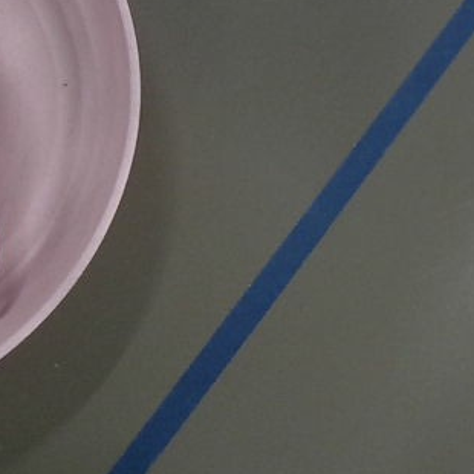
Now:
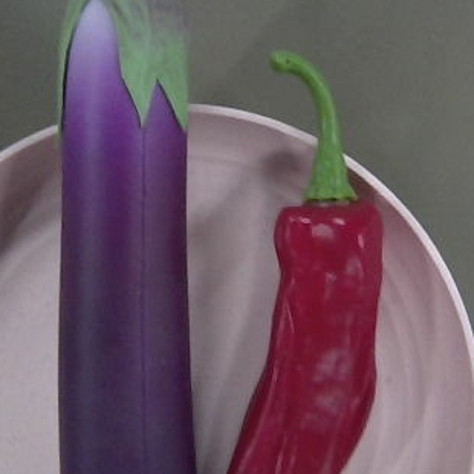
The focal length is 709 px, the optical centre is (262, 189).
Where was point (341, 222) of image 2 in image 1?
moved
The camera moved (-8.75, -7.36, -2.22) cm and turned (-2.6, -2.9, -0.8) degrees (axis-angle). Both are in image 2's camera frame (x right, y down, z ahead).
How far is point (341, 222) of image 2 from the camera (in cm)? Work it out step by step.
Match in image 1: it moved, so can't triangulate
Depth ≈ 22.9 cm
